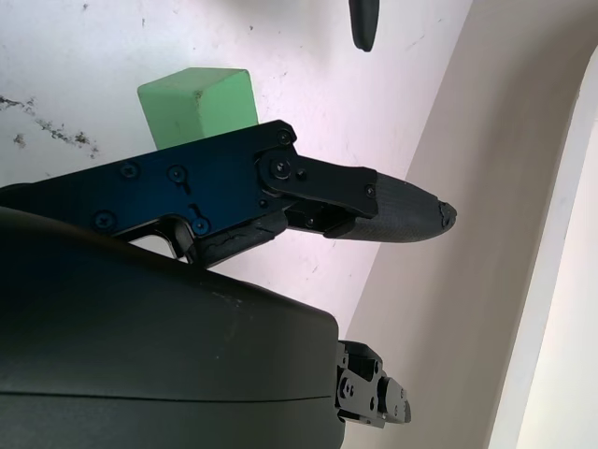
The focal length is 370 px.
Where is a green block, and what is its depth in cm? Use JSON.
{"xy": [192, 105], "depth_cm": 19.7}
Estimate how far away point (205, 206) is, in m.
0.082
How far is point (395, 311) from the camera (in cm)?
75.9
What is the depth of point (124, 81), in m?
0.210
